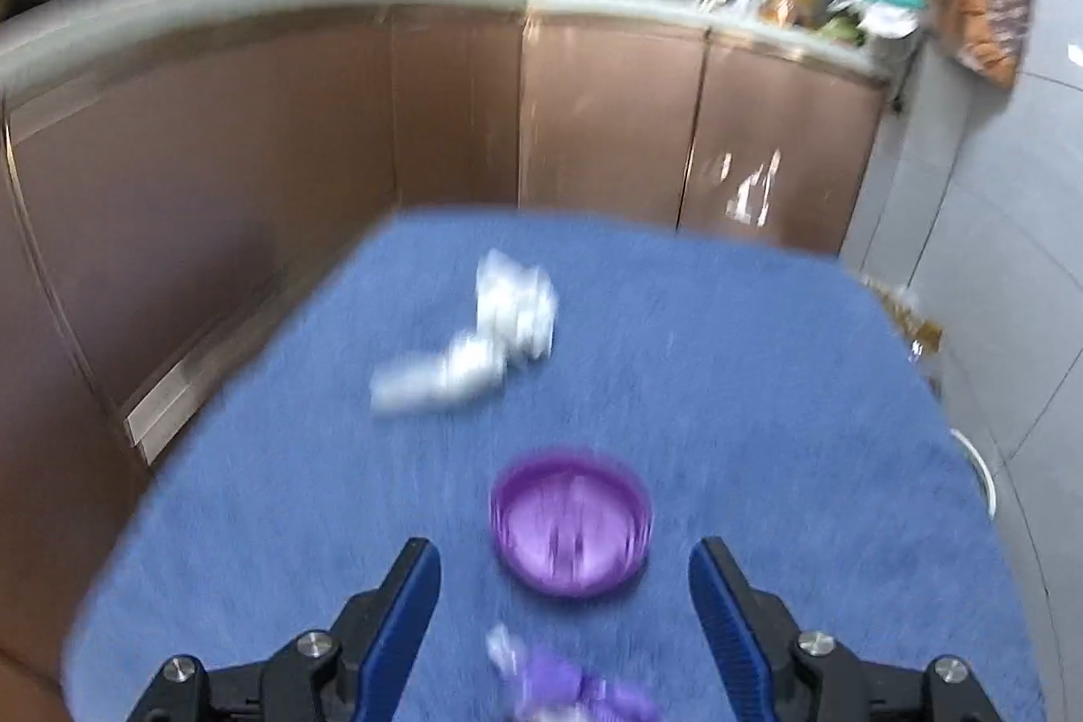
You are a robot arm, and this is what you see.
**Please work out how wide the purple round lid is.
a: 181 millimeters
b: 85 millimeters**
b

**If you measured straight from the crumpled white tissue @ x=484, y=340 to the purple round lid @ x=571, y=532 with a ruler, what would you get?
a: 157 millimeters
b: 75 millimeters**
a

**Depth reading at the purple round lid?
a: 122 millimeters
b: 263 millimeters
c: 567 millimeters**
b

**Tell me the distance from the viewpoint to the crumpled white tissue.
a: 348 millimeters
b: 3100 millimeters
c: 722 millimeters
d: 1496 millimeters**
a

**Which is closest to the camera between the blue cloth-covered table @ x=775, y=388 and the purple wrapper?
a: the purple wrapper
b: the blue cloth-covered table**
a

